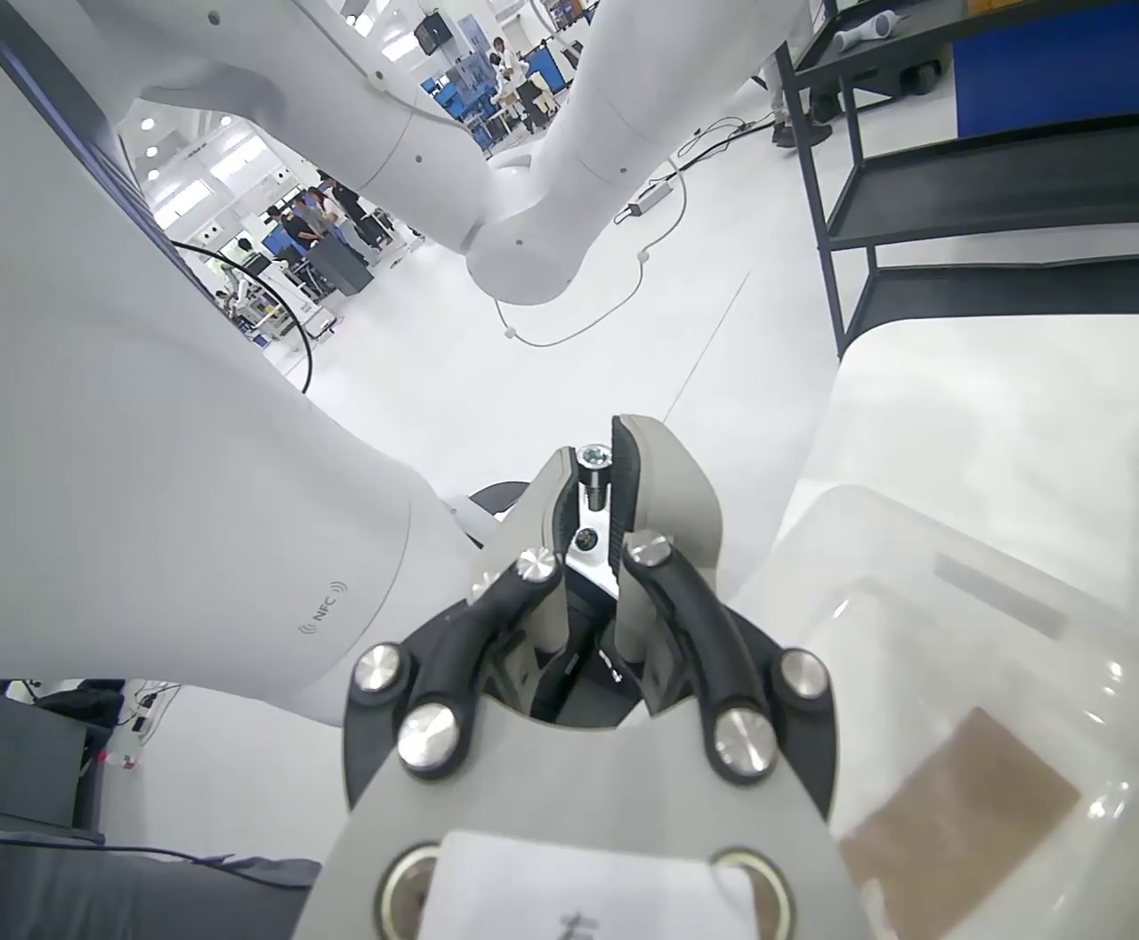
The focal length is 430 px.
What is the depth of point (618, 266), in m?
2.352
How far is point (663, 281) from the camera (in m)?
2.059
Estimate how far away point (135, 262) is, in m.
0.208
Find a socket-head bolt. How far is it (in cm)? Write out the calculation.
Location: (595, 472)
Endpoints: (592, 443), (598, 511)
Size in the image = sqrt((598 - 592)^2 + (511 - 443)^2) = 68 px
Actual size ≈ 1.8 cm
Depth = focal length * actual size / size in the image = 430 * 1.8 / 68 = 11.4 cm
